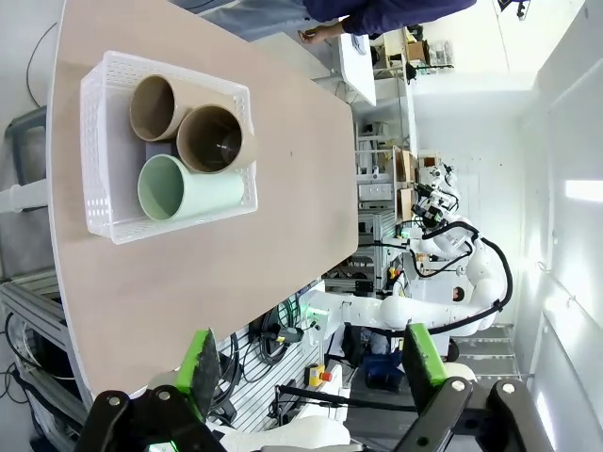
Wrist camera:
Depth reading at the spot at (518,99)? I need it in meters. About 3.59 m.
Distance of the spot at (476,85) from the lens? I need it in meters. About 3.63 m.
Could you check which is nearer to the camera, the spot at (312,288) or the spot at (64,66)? The spot at (64,66).
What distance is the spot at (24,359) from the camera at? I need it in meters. About 0.74 m.
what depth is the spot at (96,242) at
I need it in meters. About 0.37 m.
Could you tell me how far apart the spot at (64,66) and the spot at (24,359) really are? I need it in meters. About 0.92 m.
